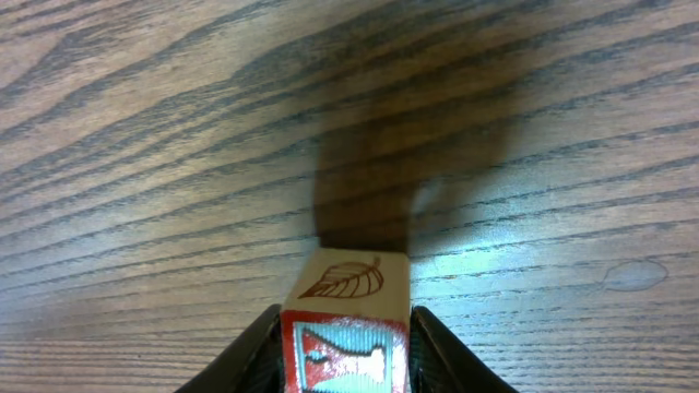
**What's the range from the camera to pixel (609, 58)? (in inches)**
Depth: 3.0 inches.

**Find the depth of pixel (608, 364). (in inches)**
It's roughly 4.5 inches from the lens.

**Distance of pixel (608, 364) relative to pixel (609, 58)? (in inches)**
Looks like 3.8 inches.

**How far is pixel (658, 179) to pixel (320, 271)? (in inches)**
Close to 3.4 inches.

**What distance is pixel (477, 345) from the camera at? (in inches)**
Its depth is about 4.8 inches.

